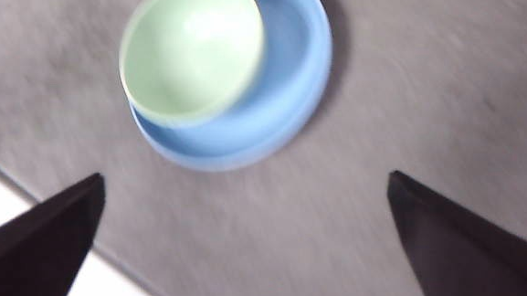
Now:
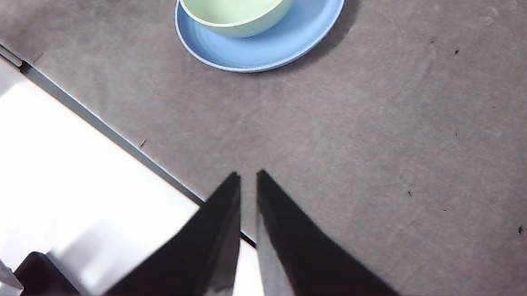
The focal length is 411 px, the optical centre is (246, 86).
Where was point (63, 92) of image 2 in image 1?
[28, 196]
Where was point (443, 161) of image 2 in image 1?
hidden
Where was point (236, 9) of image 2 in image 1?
[201, 70]
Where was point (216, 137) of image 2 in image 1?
[202, 250]
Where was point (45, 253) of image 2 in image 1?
out of view
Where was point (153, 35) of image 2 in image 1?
[113, 111]
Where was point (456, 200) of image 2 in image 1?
out of view
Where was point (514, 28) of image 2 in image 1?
out of view
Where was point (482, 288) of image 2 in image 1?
out of view
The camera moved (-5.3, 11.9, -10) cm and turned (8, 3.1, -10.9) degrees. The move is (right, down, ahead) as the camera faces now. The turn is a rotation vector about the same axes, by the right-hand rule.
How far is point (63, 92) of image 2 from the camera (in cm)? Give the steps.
Same point in image 1: (28, 196)
Lens distortion: small
Corrected for the turn = (28, 196) rotated by (-8, -3.1, 10.9) degrees = (-35, 215)
Parallax in y = 215 − 92 = 123 px
Pixels from centre = 215 − 86 = 129 px
Depth = (focal length × move down − pixels from centre × move ahead) / parallax = (411 × 11.9 − 129 × (-10)) / 123 = (4890.9 − (-1290)) / 123 = 6180.9 / 123 = 50.3 cm
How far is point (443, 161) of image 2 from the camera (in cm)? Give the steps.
Same point in image 1: hidden, so can't triangulate
Depth ≈ 35.3 cm
